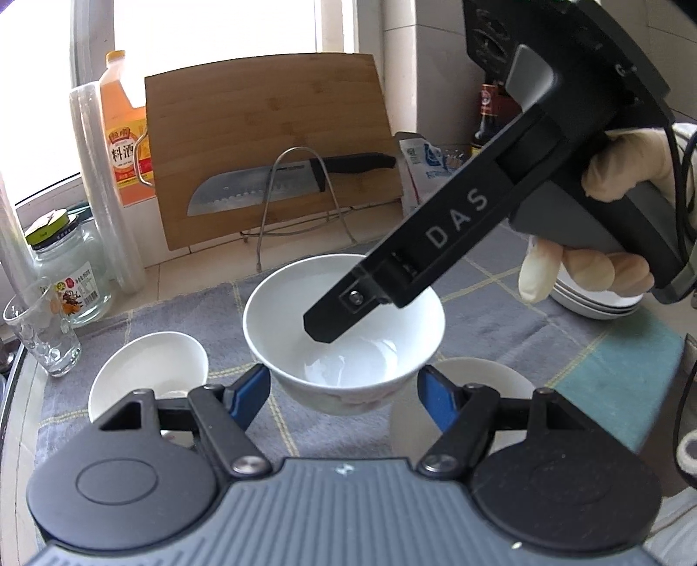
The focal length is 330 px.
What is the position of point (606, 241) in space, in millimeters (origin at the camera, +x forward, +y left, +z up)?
(110, -116, 22)

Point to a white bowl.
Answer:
(346,339)

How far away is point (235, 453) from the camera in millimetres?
62

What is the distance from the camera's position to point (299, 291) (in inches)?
7.54

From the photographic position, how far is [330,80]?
0.421 meters

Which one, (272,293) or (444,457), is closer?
(444,457)

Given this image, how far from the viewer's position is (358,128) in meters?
0.454

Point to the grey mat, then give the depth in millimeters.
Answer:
(174, 314), 354 millimeters

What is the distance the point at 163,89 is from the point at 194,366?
0.374 metres

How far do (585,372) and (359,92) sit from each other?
49.5 centimetres

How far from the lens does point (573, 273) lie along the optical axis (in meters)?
0.126

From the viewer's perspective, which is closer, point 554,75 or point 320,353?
point 554,75

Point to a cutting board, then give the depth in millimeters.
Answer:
(270,131), 402 millimeters

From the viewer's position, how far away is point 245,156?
395mm

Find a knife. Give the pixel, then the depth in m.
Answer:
[262, 183], 0.405 m

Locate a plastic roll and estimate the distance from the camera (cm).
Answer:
[105,187], 32.2 cm

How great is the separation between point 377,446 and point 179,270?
0.392 m

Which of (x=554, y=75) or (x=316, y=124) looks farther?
(x=316, y=124)

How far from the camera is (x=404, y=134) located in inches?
20.42

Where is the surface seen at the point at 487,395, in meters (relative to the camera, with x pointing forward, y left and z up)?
(0.093, -0.045, -0.033)

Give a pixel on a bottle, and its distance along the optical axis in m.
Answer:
(124, 131), 0.344 m

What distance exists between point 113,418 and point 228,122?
1.371 feet

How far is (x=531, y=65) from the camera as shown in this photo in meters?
0.089
